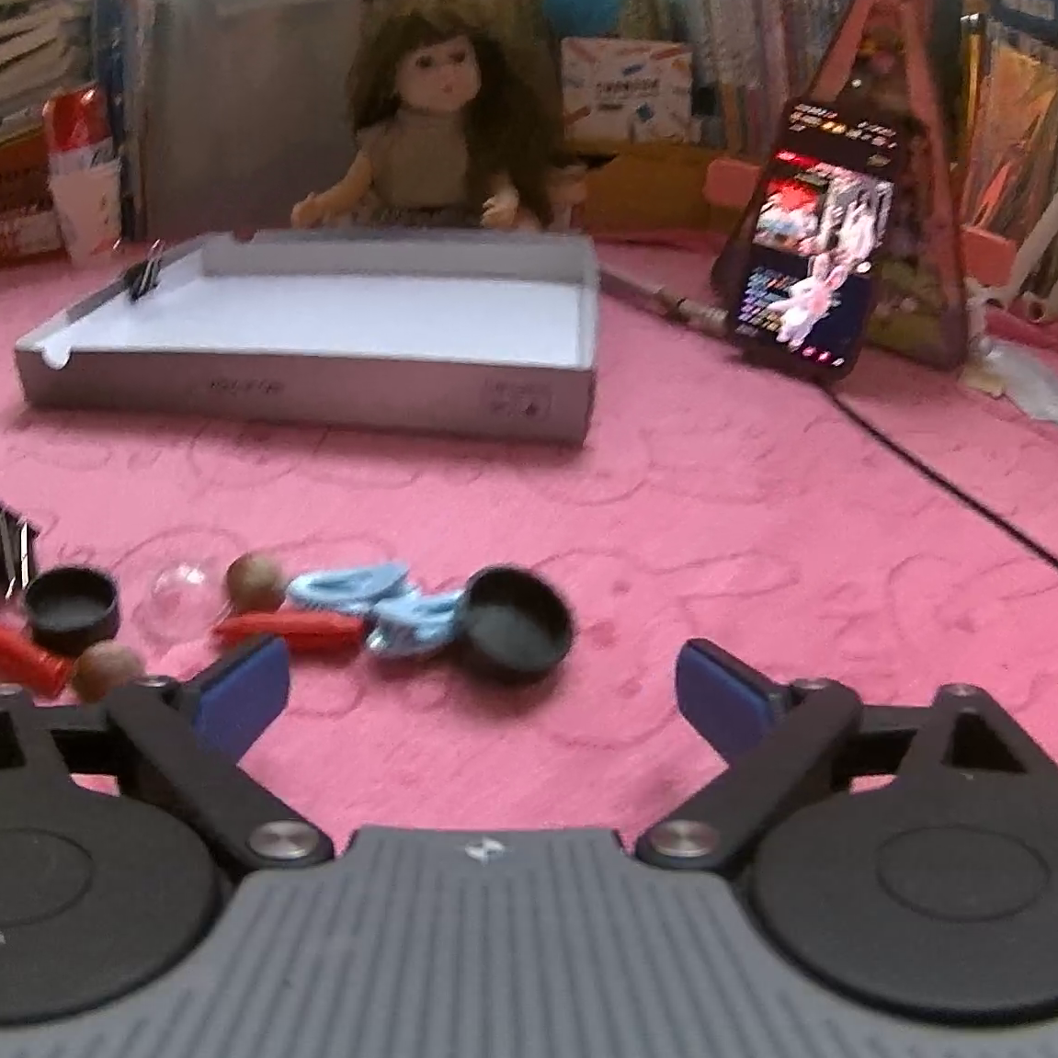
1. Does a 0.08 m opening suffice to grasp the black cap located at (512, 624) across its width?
yes
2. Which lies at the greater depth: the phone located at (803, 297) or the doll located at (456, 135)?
the doll
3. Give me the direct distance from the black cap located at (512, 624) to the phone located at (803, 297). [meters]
0.274 m
